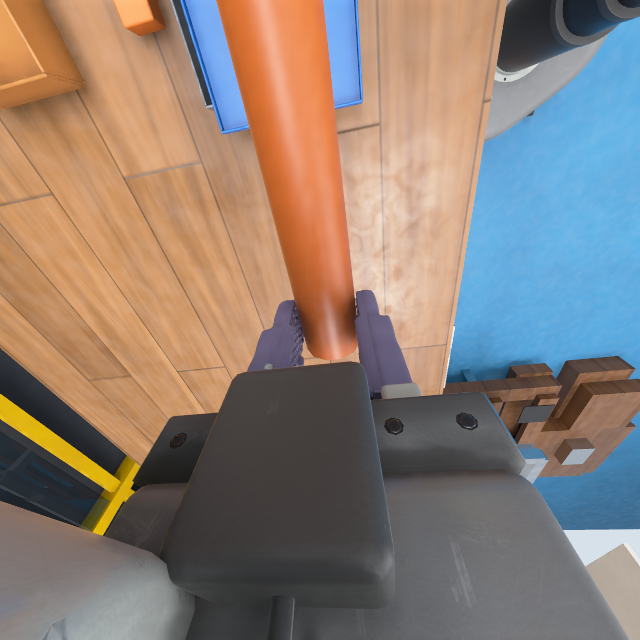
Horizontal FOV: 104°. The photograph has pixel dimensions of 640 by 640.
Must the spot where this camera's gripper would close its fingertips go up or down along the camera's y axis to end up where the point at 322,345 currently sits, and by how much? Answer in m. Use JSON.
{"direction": "down", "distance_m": 0.019}

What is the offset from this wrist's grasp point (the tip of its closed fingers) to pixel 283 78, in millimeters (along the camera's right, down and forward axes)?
(-17, -77, -75)

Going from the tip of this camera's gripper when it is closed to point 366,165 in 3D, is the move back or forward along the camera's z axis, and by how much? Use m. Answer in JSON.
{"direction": "forward", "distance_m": 0.233}

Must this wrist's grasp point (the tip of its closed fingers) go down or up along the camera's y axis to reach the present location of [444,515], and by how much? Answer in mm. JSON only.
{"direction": "down", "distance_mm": 41}

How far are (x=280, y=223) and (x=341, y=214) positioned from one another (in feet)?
0.093

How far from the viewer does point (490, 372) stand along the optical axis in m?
1.824

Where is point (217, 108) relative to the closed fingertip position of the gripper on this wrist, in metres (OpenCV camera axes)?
(-0.132, -0.258, 0.150)

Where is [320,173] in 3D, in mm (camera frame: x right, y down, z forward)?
(0, -59, 100)

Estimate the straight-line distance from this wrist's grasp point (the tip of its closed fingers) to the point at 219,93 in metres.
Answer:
0.331

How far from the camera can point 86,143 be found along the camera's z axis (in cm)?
38.8

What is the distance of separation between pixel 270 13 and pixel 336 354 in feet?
0.457

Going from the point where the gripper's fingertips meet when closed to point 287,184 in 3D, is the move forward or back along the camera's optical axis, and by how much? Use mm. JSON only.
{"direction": "back", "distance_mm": 57}

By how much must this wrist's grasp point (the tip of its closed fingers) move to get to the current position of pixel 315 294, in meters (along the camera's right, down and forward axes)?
(-0.008, -0.009, -0.029)

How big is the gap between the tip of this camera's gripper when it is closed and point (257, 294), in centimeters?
40.1

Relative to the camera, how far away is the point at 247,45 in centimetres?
8.0

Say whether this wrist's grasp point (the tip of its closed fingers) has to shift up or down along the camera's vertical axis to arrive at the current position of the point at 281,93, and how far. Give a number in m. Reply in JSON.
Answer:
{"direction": "up", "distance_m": 0.074}

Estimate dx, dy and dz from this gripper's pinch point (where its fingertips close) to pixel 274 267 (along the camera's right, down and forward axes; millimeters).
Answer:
(-96, -101, 336)

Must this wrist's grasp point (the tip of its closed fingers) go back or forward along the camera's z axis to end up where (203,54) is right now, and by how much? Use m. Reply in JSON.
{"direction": "forward", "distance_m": 0.125}

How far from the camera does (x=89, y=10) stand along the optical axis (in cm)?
30.9
